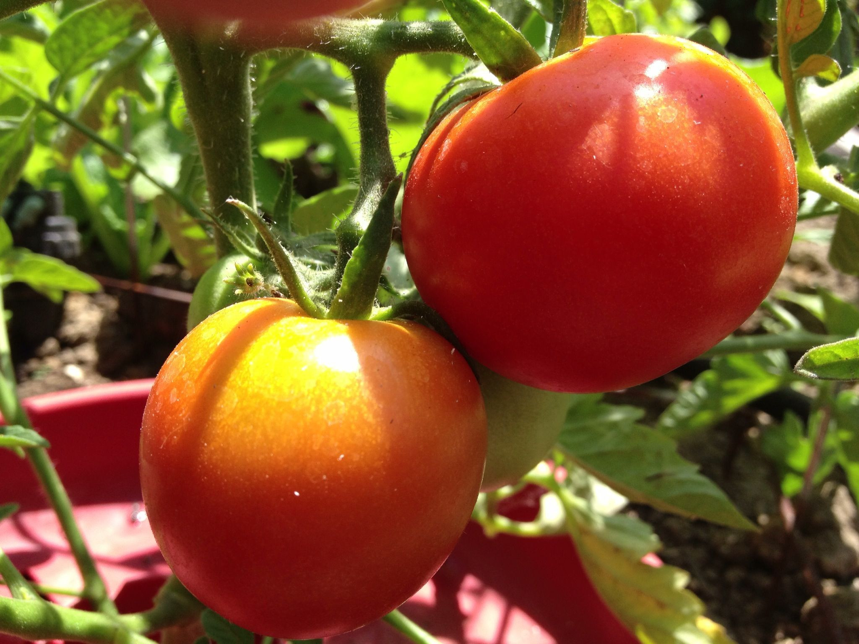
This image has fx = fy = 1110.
Input: Please report the distance between the lens and the unripe green tomato at (517, 427).
Output: approximately 226 mm
Input: Estimate how far the thin green stem at (366, 39) lies from the unripe green tomato at (517, 427) in the physical scene.
Output: approximately 82 mm
Input: Before I do anything, I need to know how wide the red ripe tomato at (601, 213) is.
Output: approximately 62 mm
Input: Of the red ripe tomato at (601, 213) and the thin green stem at (366, 39), which one is farther from the camera?
Output: the thin green stem
